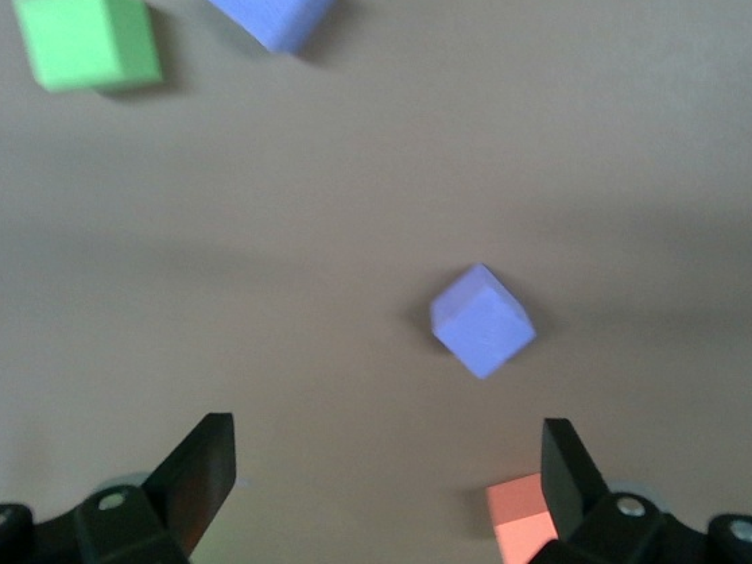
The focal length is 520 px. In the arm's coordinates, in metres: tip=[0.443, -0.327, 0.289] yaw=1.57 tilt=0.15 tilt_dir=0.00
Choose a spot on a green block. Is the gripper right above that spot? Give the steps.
Green block: pixel (88, 37)
Going straight down, the gripper lands at: (409, 238)
Offset right in the image ≈ -0.214 m
Offset up in the image ≈ 0.160 m
Image right, in the arm's axes = (cos(yaw), sin(yaw)) = (cos(1.57), sin(1.57)) = (0.001, 1.000)
Image up, in the arm's axes = (-sin(yaw), cos(yaw)) = (-1.000, 0.001)
Move = offset right × image right + offset up × image up = -0.214 × (0.001, 1.000) + 0.160 × (-1.000, 0.001) = (-0.160, -0.214) m
Target = tip + move = (0.443, -0.327) + (-0.160, -0.214) = (0.283, -0.541) m
Distance to move = √((-0.160)² + (-0.214)²) = 0.267 m
Lined up (within 0.02 m)? 0.267 ≥ 0.02, so no
